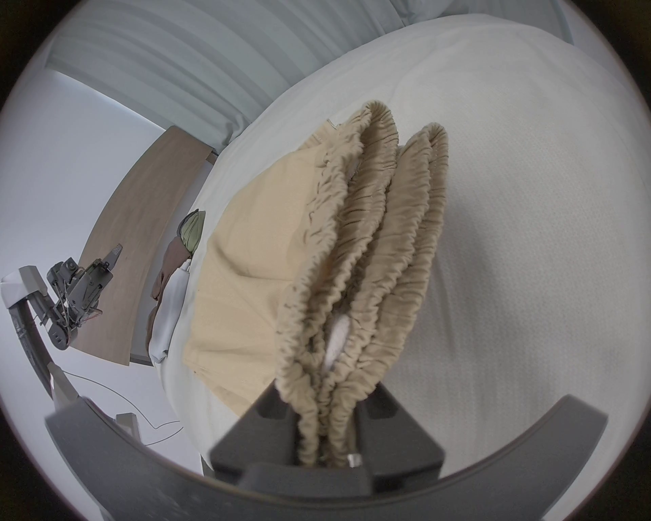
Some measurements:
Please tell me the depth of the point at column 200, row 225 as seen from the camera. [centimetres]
46.7
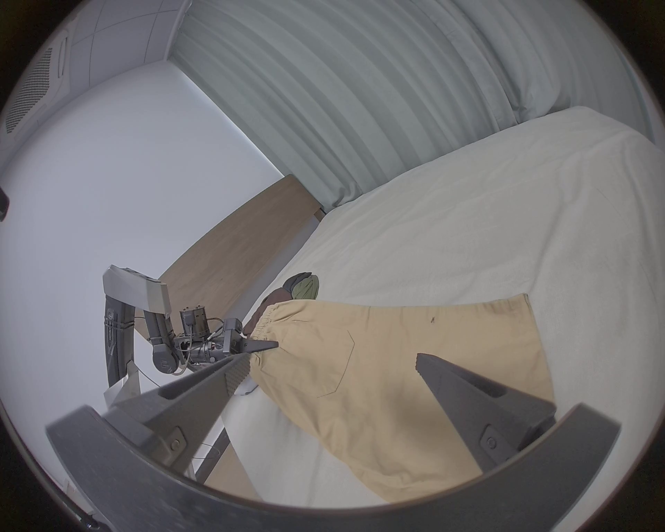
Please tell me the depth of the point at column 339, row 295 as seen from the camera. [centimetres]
50.5
